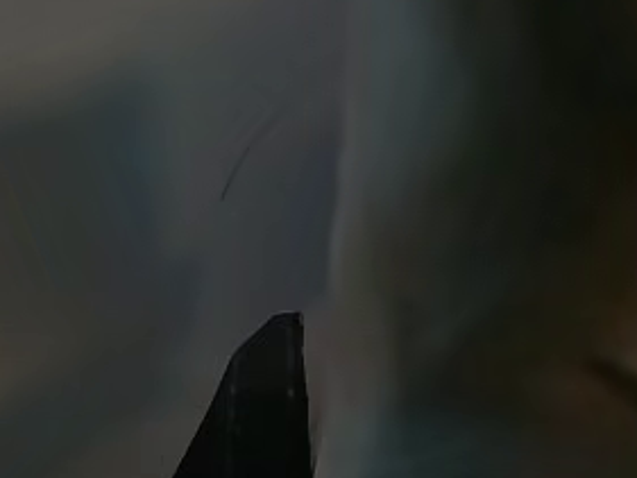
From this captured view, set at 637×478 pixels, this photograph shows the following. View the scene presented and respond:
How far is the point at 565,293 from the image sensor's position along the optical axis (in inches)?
1.87

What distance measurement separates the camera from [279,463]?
0.249 feet

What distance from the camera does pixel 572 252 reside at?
4.6 cm

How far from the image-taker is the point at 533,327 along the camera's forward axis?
0.05m

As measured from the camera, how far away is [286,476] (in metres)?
0.07

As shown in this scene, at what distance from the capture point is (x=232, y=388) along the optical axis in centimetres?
8.7
